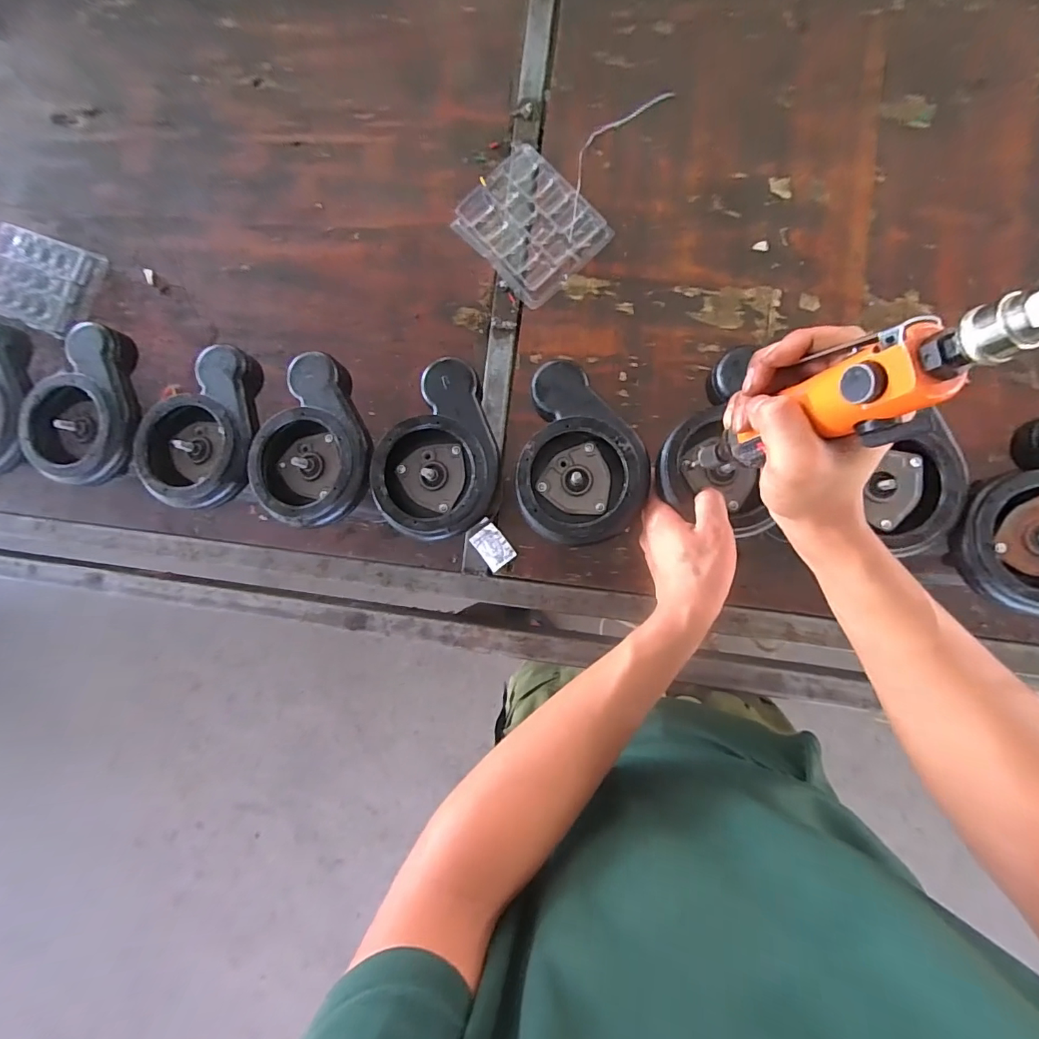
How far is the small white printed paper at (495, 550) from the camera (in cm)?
60.4
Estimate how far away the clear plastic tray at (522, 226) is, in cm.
60.7
